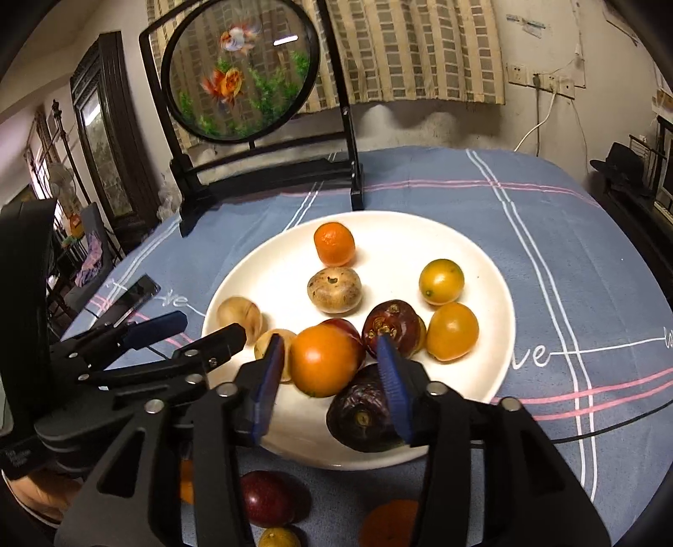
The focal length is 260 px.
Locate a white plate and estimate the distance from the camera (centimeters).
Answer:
(496, 294), 17.5 centimeters

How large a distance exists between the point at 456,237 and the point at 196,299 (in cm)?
29.8

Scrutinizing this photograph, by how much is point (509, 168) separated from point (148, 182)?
1659mm

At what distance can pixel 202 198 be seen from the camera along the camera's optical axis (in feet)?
1.555

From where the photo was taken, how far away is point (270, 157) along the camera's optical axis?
1070mm

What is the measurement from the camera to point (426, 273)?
0.648 feet

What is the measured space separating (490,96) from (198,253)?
0.952 m

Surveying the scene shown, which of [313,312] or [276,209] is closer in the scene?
[313,312]

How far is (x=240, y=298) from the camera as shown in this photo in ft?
0.704

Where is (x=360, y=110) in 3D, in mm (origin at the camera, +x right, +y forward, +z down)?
(107, 858, -638)

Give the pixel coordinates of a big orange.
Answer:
(326, 362)

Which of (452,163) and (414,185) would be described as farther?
(452,163)

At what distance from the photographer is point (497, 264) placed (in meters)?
0.221

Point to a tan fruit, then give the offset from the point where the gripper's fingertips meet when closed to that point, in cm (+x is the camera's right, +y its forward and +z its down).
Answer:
[240,313], offset (-7.7, 7.2, -0.5)

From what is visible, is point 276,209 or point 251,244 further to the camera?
point 276,209

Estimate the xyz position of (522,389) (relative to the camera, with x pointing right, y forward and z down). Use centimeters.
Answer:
(13.4, 13.3, 8.1)

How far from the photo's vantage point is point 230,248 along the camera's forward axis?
346mm

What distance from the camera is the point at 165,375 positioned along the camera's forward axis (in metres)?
0.085

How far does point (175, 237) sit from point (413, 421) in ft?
1.679

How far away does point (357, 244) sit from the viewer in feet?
0.924
